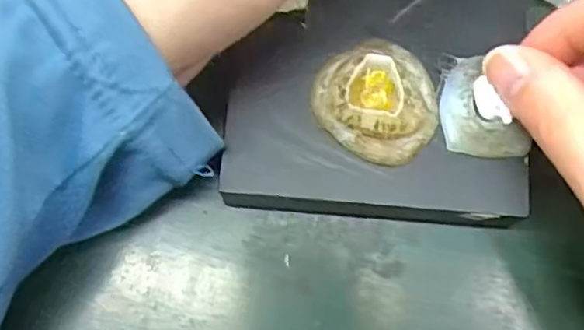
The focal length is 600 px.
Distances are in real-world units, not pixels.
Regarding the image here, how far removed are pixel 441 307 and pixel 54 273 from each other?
136mm

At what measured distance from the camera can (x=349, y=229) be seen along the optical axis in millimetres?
219

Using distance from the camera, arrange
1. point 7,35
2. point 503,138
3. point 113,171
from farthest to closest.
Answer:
1. point 503,138
2. point 113,171
3. point 7,35

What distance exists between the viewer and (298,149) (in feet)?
0.669

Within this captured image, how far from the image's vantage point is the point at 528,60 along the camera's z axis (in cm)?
18.4

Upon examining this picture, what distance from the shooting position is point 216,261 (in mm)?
214

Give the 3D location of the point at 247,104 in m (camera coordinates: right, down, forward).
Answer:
(-0.015, -0.021, 0.205)

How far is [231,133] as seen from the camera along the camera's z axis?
204 millimetres

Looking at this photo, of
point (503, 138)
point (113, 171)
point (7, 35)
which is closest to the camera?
point (7, 35)

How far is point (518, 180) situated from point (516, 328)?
5.2 cm

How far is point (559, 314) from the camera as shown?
0.211m

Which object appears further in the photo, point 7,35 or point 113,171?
point 113,171

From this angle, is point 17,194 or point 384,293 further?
point 384,293

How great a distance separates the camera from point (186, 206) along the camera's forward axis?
22.3 cm

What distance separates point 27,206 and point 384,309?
0.121 meters

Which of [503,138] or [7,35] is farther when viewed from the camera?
[503,138]

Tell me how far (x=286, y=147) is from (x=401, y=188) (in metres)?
0.041

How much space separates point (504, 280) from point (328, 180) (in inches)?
2.86

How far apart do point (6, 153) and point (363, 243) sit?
122 millimetres

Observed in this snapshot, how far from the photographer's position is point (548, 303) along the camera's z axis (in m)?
0.212

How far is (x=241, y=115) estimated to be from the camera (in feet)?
0.669

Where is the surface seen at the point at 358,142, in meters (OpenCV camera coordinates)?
(0.022, -0.007, 0.199)

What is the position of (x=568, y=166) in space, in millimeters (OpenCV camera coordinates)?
(82, 0, 178)
